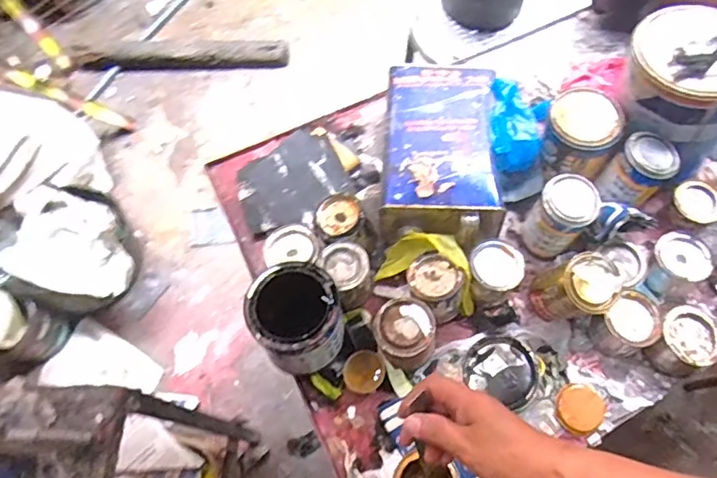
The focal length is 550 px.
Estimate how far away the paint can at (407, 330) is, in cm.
70.7
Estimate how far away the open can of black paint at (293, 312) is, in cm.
67.0
